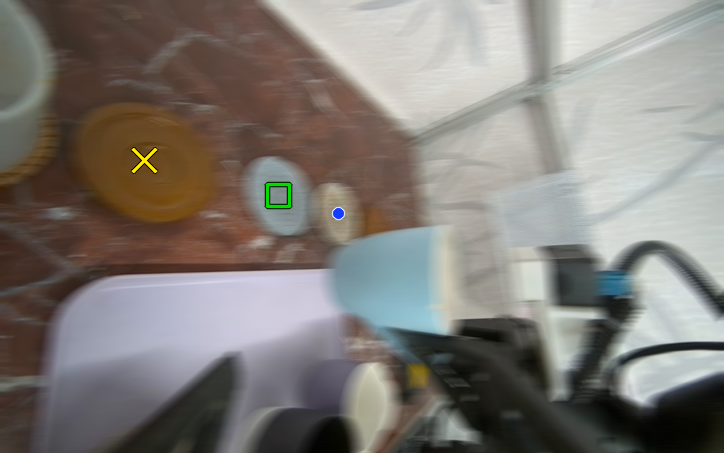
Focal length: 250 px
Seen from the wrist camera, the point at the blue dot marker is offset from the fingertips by 0.036 m left.
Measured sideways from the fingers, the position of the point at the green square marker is 0.112 m left.
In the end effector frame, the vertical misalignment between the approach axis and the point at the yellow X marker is 0.031 m up.
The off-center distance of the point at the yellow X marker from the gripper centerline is 0.202 m left.
